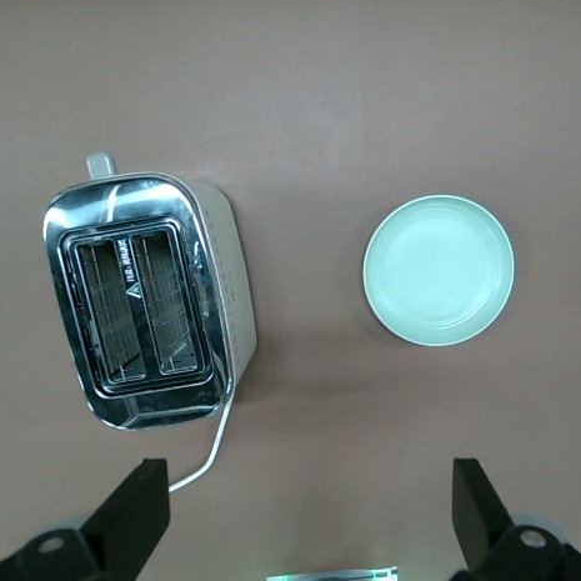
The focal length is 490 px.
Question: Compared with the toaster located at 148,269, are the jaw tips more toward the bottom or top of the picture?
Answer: bottom

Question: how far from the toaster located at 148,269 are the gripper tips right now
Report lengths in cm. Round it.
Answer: 37

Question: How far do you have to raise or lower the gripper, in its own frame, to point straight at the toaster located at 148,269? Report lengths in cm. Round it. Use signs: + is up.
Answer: 5

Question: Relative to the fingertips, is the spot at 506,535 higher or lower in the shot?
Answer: lower

